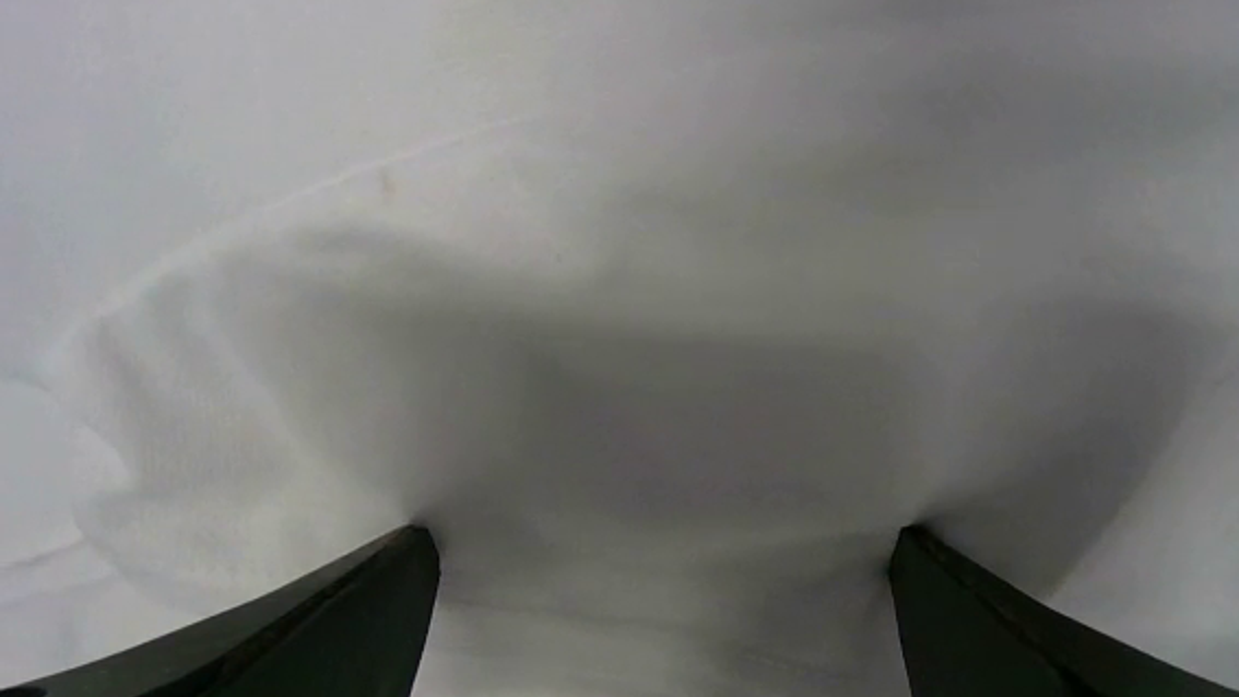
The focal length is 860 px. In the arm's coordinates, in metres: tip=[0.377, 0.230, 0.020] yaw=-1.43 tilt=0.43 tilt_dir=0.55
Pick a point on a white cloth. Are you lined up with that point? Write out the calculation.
White cloth: at (667, 261)
Where the gripper would land: (670, 532)
Error right in the picture ≈ 0.001 m
Error up in the picture ≈ 0.049 m
Picture right, in the arm's axes = (cos(yaw), sin(yaw)) = (cos(-1.43), sin(-1.43)) = (0.140, -0.990)
Picture up, in the arm's axes = (-sin(yaw), cos(yaw)) = (0.990, 0.140)
Move = error right · picture right + error up · picture up = 0.001 · (0.140, -0.990) + 0.049 · (0.990, 0.140) = (0.049, 0.006) m
New position = tip + move = (0.377, 0.230) + (0.049, 0.006) = (0.426, 0.236) m
Distance to move = √(0.049² + 0.006²) = 0.049 m
Lined up (within 0.02 m)? 0.049 ≥ 0.02, so no
